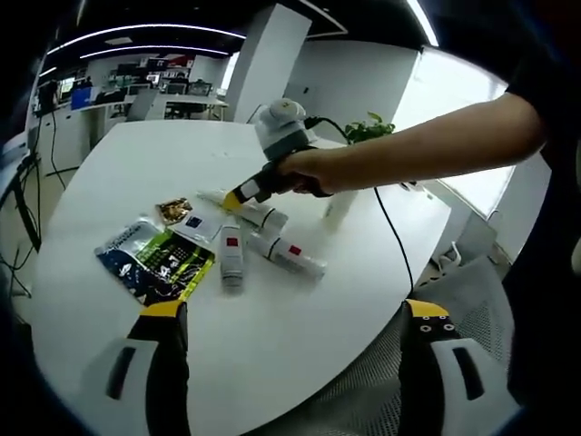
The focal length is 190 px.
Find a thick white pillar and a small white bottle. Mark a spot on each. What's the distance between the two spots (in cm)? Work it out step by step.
Thick white pillar: at (251, 85), depth ≈ 229.0 cm
Small white bottle: at (283, 253), depth ≈ 26.6 cm
Gap across the image ≈ 208.0 cm
Depth gap = 229.0 - 26.6 = 202.4 cm
Total distance = √(gap across the image² + depth gap²) = √(208.0² + 202.4²) = 290.2 cm
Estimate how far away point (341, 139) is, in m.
2.77
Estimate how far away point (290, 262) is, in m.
0.27
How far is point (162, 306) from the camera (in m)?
0.08
